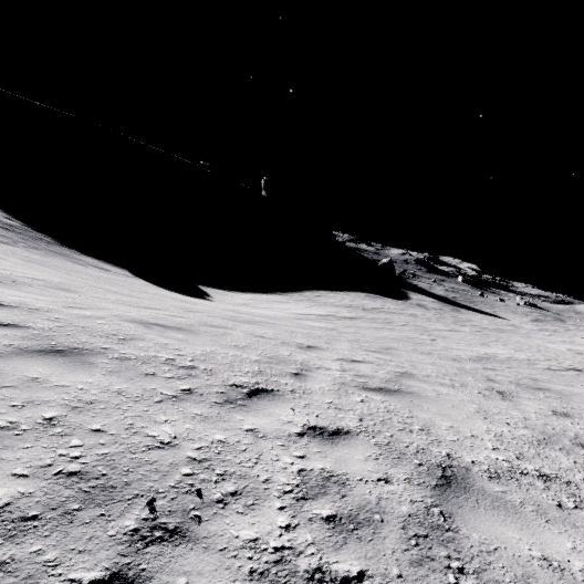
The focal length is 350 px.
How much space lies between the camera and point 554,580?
79.9 inches

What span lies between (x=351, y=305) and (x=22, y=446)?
1301 inches

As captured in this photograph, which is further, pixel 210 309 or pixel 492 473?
pixel 210 309

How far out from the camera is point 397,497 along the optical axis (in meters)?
2.55

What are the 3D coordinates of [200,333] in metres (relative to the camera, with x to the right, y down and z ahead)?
(-1.70, 0.81, 6.60)

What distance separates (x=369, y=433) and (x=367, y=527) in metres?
1.53

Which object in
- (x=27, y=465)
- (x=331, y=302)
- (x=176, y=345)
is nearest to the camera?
(x=27, y=465)

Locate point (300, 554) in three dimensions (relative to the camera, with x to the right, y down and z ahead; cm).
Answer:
(4, 140, 180)

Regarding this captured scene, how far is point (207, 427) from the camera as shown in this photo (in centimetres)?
294

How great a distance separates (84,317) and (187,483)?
4.38 metres

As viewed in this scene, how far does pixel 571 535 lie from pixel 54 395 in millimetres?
4178

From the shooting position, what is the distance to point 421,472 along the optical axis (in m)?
3.01

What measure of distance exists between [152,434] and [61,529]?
3.29ft

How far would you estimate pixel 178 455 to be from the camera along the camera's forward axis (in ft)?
8.01

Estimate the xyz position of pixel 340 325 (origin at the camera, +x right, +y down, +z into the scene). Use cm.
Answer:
(252, 185, 1833)

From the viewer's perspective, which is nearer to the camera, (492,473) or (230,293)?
(492,473)

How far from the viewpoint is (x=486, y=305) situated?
62.3 metres

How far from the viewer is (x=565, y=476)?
3.67m

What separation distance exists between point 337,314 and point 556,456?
22.1 m

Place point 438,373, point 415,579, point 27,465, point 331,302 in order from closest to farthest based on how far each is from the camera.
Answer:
point 415,579 → point 27,465 → point 438,373 → point 331,302

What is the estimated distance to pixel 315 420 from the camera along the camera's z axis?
363cm

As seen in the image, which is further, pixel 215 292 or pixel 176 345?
pixel 215 292

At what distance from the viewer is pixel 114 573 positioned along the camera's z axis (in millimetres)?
1467
